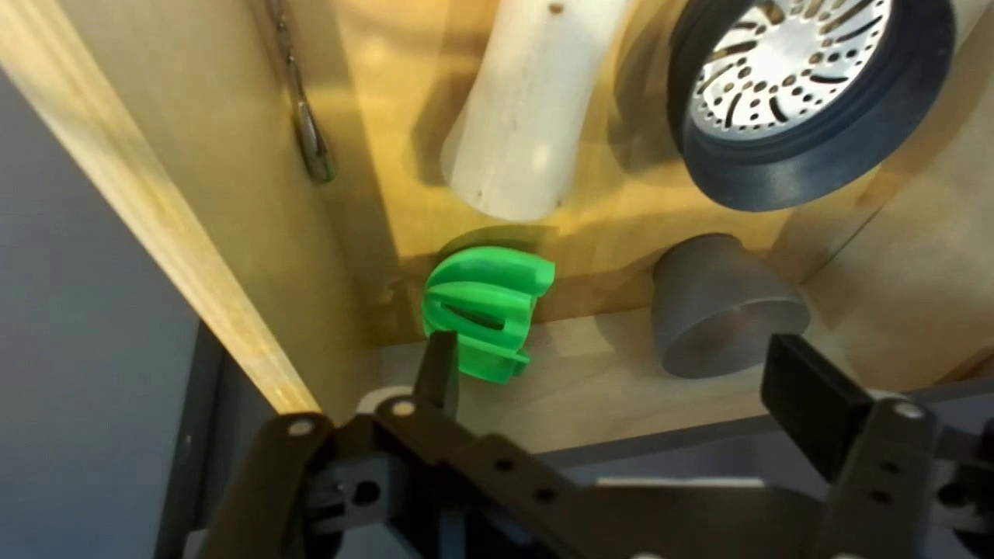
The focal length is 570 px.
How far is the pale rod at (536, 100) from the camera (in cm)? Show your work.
True size ≈ 3.3 cm
Edges: (475, 79), (584, 117)
Apparent size = sqrt((584 - 475)^2 + (117 - 79)^2) = 115 px
Distance from the camera = focal length * true size / apparent size = 570 * 3.3 / 115 = 16.4 cm
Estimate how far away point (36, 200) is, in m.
0.208
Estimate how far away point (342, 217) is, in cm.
22.6
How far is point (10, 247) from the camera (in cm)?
20.7
